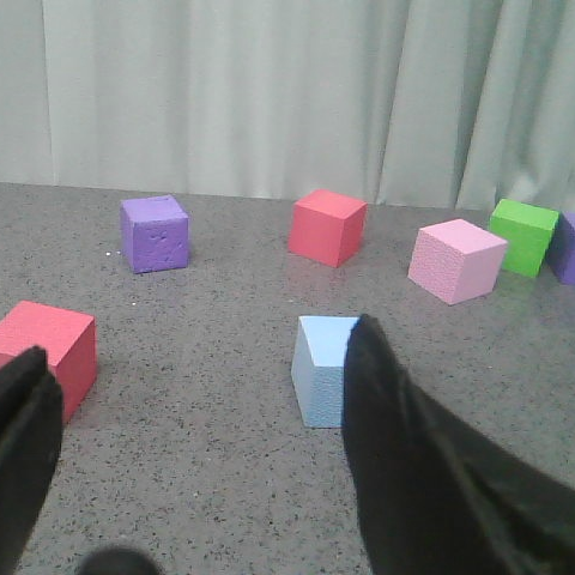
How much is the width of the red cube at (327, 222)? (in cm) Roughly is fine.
About 8 cm

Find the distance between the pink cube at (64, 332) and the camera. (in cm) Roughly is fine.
About 42 cm

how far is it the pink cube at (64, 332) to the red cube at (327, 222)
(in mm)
About 325 mm

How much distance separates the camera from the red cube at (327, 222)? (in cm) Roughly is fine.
About 63 cm

